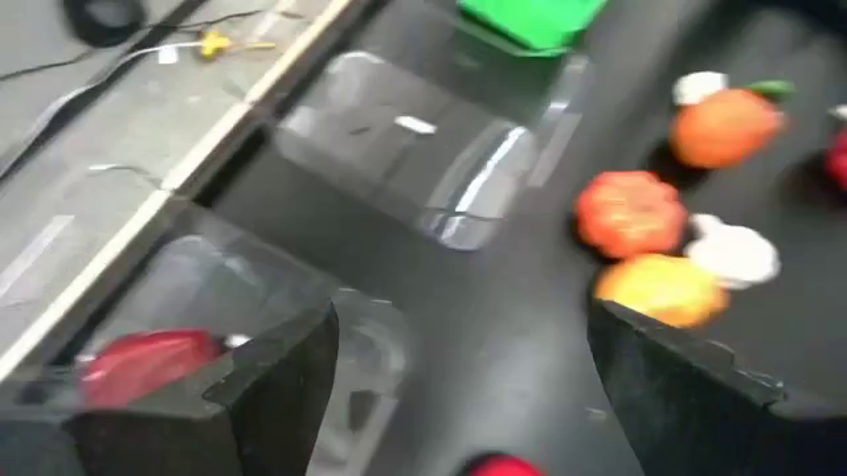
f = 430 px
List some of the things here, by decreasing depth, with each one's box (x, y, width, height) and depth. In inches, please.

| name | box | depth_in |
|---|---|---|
| yellow connector | [200, 30, 33, 30] | 58.6 |
| white small object | [157, 45, 22, 20] | 58.2 |
| green plastic object | [746, 81, 49, 19] | 17.8 |
| white small object | [674, 71, 54, 35] | 17.4 |
| clear plastic container | [274, 0, 316, 250] | 17.1 |
| white small object | [394, 115, 43, 20] | 17.0 |
| orange pumpkin | [671, 89, 114, 80] | 14.9 |
| white small object | [684, 214, 97, 76] | 14.1 |
| orange pumpkin | [574, 171, 113, 87] | 13.9 |
| orange fruit | [594, 254, 134, 74] | 13.0 |
| red vegetable | [82, 331, 140, 76] | 11.3 |

